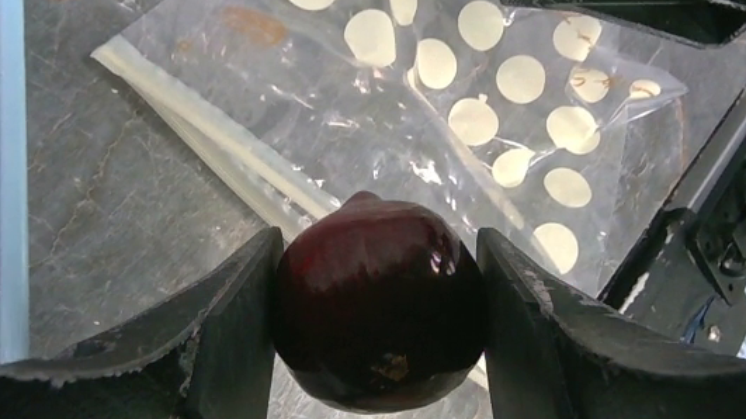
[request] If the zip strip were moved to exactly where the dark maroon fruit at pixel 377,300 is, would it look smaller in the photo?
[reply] no
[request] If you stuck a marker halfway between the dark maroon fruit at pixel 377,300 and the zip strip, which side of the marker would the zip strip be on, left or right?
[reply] left
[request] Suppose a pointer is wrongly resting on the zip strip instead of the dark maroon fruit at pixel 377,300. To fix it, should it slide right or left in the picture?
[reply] right
